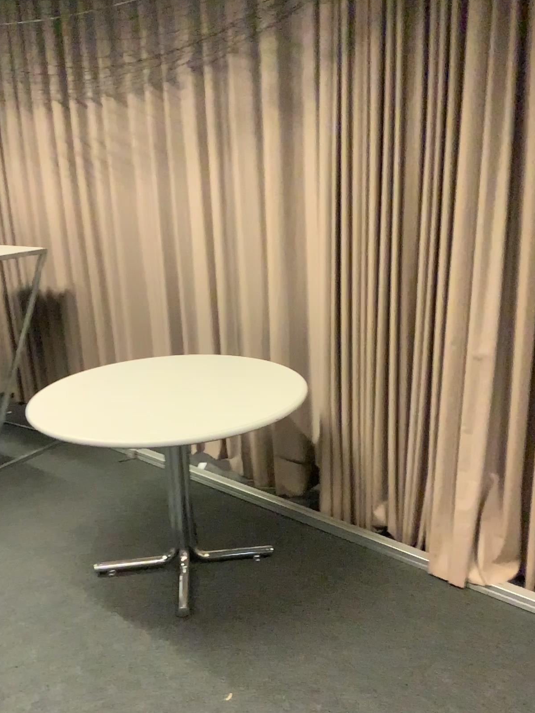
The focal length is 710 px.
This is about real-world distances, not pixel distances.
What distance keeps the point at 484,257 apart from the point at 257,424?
0.92m

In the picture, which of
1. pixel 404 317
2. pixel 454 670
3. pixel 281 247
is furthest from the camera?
pixel 281 247

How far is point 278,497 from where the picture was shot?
326cm

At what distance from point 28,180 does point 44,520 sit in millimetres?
2037

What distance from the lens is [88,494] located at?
3376 mm

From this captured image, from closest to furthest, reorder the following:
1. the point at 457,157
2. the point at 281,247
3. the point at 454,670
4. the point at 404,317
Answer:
the point at 454,670
the point at 457,157
the point at 404,317
the point at 281,247

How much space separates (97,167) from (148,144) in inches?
16.9

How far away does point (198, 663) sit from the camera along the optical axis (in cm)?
219

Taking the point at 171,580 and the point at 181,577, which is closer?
the point at 181,577

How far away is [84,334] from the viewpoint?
13.5 ft

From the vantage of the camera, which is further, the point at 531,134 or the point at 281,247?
the point at 281,247

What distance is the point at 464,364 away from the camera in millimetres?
2442

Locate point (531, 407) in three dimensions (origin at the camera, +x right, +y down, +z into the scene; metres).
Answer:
(0.88, 0.17, 2.37)

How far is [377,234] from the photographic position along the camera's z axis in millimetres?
2595

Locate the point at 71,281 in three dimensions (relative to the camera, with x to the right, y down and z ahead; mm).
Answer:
(-1122, -432, 4077)

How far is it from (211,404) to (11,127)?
2.62 metres

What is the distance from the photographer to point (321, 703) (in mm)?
2009

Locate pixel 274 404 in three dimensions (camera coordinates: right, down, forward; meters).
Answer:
(0.02, 0.16, 2.36)

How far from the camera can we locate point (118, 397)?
2.48 meters

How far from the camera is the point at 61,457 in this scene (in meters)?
3.77

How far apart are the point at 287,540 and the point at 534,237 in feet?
4.99

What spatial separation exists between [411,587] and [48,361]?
2.75 meters

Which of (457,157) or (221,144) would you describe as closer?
(457,157)
